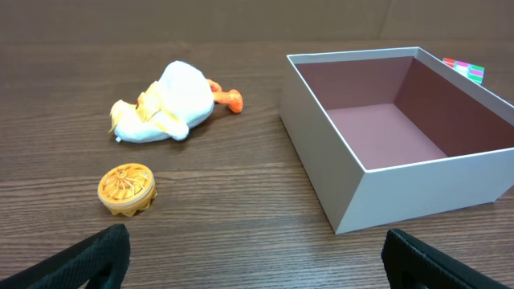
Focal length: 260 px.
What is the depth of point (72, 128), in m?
0.34
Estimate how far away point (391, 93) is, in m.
0.39
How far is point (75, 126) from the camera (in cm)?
34.7
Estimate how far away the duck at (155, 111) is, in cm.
33.1
